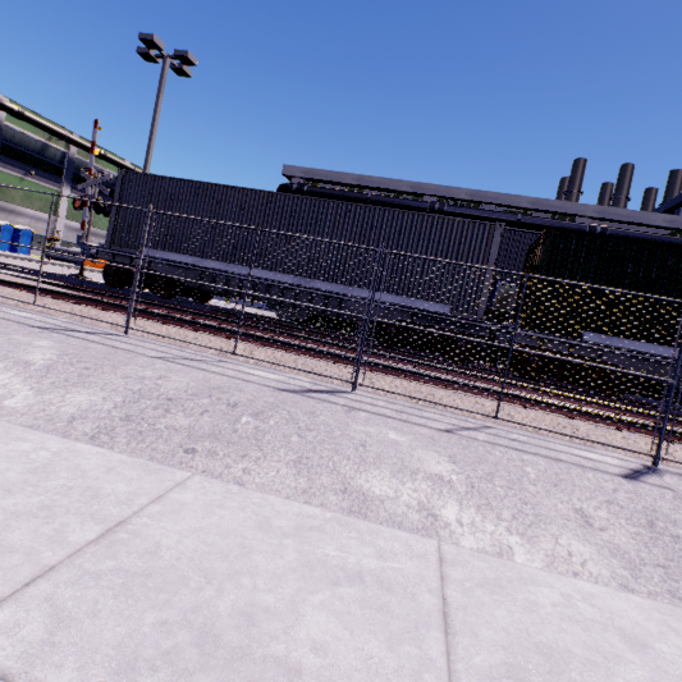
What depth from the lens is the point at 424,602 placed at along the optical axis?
5.34ft

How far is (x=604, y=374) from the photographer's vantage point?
32.9ft

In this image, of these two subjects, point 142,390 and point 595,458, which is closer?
point 142,390

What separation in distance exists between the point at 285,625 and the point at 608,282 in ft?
37.1

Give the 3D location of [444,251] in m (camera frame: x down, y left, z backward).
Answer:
(-2.48, -2.88, -11.05)

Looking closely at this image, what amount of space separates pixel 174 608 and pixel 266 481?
2042 mm

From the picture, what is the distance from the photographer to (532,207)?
25.7 m

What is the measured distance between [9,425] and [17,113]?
54.3m

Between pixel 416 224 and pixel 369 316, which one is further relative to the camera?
pixel 416 224

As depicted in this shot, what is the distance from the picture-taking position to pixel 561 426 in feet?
19.8

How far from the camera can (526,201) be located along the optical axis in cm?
2582

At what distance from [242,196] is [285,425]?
1031 centimetres

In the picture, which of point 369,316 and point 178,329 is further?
point 178,329

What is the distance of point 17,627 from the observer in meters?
1.24

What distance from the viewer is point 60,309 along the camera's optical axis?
27.0 ft

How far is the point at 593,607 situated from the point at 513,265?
19730 mm

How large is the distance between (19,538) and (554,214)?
30.2m

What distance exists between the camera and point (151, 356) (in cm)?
602

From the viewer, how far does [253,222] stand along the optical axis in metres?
12.6

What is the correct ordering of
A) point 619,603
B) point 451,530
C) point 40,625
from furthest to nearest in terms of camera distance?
point 451,530, point 619,603, point 40,625

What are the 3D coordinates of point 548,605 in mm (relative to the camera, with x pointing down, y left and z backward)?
(1122, -885, -1735)

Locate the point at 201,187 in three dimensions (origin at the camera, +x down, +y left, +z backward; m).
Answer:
(-4.88, 4.38, -13.05)

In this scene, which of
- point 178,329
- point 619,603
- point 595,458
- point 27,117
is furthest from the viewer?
point 27,117
